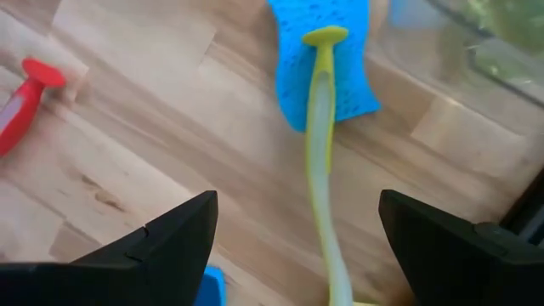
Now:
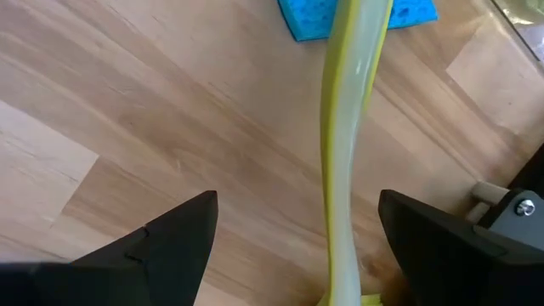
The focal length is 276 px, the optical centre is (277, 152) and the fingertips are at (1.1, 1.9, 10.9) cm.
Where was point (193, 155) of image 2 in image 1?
[246, 197]
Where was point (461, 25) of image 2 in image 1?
[417, 103]
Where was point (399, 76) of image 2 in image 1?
[374, 143]
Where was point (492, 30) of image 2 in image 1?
[445, 103]
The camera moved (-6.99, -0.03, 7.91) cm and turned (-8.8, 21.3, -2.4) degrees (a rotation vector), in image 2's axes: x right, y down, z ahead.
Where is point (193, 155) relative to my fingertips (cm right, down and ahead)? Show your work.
In image 1: (246, 197)
Lens distortion: small
Without the rotation = (246, 197) rotated by (8.8, -21.3, 2.4) degrees = (132, 153)
Disparity in x = 132 - 193 = -61 px
Pixels from centre = 132 - 277 = -145 px
Depth = (focal length * move right - pixels from centre * move ahead) / disparity = (276 * (-6.99) - (-145) * 7.91) / (-61) = (-1929.24 - (-1146.95)) / (-61) = -782.29 / (-61) = 12.8 cm
Right of the camera = (x - centre x) * depth / focal length = (193 - 277) * 12.8 / 276 = -3.9 cm
Down from the camera = (y - centre y) * depth / focal length = (155 - 152) * 12.8 / 276 = 0.1 cm
From the fingertips = (right, down, depth) - fingertips = (-3.9, 0.1, 12.8) - (1.1, 1.9, 10.9) = (-5.0, -1.8, 1.9) cm
Between the fingers? no
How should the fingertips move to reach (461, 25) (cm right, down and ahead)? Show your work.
In image 1: (417, 103)
Lens distortion: small
Without the rotation = (417, 103) rotated by (8.8, -21.3, 2.4) degrees = (309, 69)
Disparity in x = 309 - 461 = -152 px
Pixels from centre = 309 - 277 = 32 px
Depth = (focal length * move right - pixels from centre * move ahead) / disparity = (276 * (-6.99) - 32 * 7.91) / (-152) = (-1929.24 - 253.12) / (-152) = -2182.36 / (-152) = 14.4 cm
Right of the camera ~ 9.8 cm
Down from the camera ~ -6.7 cm
From the fingertips = (right, down, depth) - fingertips = (9.8, -6.7, 14.4) - (1.1, 1.9, 10.9) = (8.7, -8.6, 3.5) cm
Between the fingers? no
